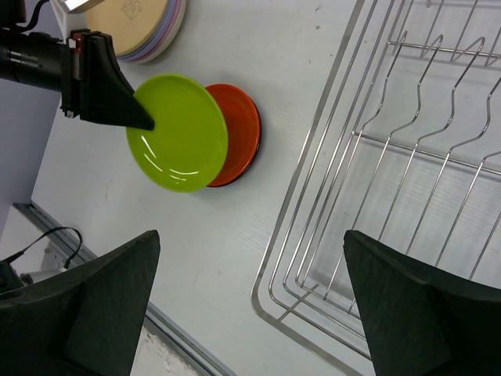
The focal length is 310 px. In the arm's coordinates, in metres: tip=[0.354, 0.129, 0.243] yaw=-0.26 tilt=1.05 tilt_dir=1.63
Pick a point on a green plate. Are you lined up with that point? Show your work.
Green plate: at (182, 154)
Going straight down, the gripper lands at: (353, 232)
Gap right in the picture ≈ -0.209 m
Gap up in the picture ≈ 0.106 m
Picture right, in the arm's axes = (cos(yaw), sin(yaw)) = (cos(-0.26), sin(-0.26)) = (0.966, -0.257)
Picture up, in the arm's axes = (-sin(yaw), cos(yaw)) = (0.257, 0.966)
Move = gap right × picture right + gap up × picture up = -0.209 × (0.966, -0.257) + 0.106 × (0.257, 0.966) = (-0.175, 0.156) m
Target = tip + move = (0.354, 0.129) + (-0.175, 0.156) = (0.179, 0.285) m
Distance to move = √((-0.175)² + 0.156²) = 0.234 m
Lined up (within 0.02 m)? 0.234 ≥ 0.02, so no
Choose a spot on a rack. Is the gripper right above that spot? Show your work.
Rack: at (401, 168)
Going straight down, the gripper lands at: (353, 232)
Gap right in the picture ≈ 0.056 m
Gap up in the picture ≈ 0.072 m
Picture right, in the arm's axes = (cos(yaw), sin(yaw)) = (cos(-0.26), sin(-0.26)) = (0.966, -0.257)
Picture up, in the arm's axes = (-sin(yaw), cos(yaw)) = (0.257, 0.966)
Move = gap right × picture right + gap up × picture up = 0.056 × (0.966, -0.257) + 0.072 × (0.257, 0.966) = (0.073, 0.055) m
Target = tip + move = (0.354, 0.129) + (0.073, 0.055) = (0.427, 0.184) m
Distance to move = √(0.073² + 0.055²) = 0.091 m
Lined up (within 0.02 m)? 0.091 ≥ 0.02, so no
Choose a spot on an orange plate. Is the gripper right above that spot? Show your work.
Orange plate: at (237, 106)
Going straight down, the gripper lands at: (353, 232)
Gap right in the picture ≈ -0.153 m
Gap up in the picture ≈ 0.183 m
Picture right, in the arm's axes = (cos(yaw), sin(yaw)) = (cos(-0.26), sin(-0.26)) = (0.966, -0.257)
Picture up, in the arm's axes = (-sin(yaw), cos(yaw)) = (0.257, 0.966)
Move = gap right × picture right + gap up × picture up = -0.153 × (0.966, -0.257) + 0.183 × (0.257, 0.966) = (-0.101, 0.216) m
Target = tip + move = (0.354, 0.129) + (-0.101, 0.216) = (0.253, 0.345) m
Distance to move = √((-0.101)² + 0.216²) = 0.238 m
Lined up (within 0.02 m)? 0.238 ≥ 0.02, so no
